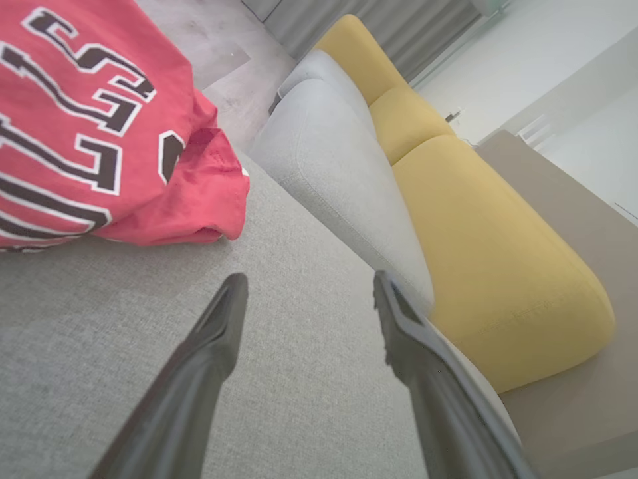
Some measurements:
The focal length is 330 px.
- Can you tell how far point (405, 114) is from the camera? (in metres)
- 2.02 m
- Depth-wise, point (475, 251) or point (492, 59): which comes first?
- point (475, 251)
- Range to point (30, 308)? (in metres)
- 0.14 m
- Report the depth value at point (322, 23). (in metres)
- 3.25 m
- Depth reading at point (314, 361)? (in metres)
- 0.26 m
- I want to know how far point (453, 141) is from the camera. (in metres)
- 1.54 m
